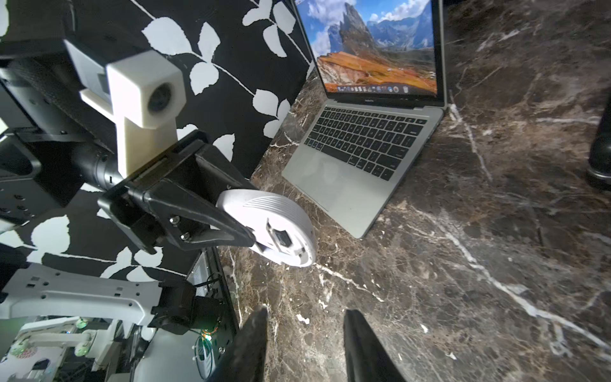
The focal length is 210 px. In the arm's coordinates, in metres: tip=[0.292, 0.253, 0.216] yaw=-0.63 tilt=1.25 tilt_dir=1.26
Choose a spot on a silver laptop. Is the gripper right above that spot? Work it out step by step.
Silver laptop: pixel (357, 145)
Going straight down, the gripper lands at: (444, 350)
Gap right in the picture ≈ -0.034 m
Gap up in the picture ≈ 0.296 m
Picture right, in the arm's axes = (cos(yaw), sin(yaw)) = (cos(-0.63), sin(-0.63)) = (0.808, -0.589)
Picture up, in the arm's axes = (-sin(yaw), cos(yaw)) = (0.589, 0.808)
Move = gap right × picture right + gap up × picture up = -0.034 × (0.808, -0.589) + 0.296 × (0.589, 0.808) = (0.147, 0.259) m
New position = tip + move = (0.292, 0.253) + (0.147, 0.259) = (0.439, 0.512) m
Distance to move = √(0.147² + 0.259²) = 0.298 m
Lined up (within 0.02 m)? 0.298 ≥ 0.02, so no
